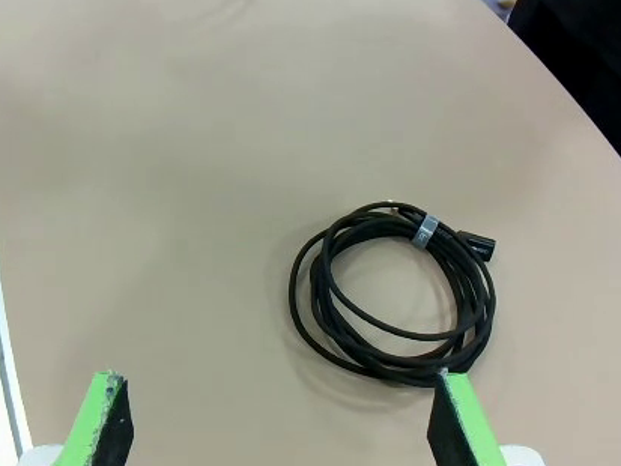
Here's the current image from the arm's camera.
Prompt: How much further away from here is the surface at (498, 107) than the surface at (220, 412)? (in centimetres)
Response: 21.4 centimeters

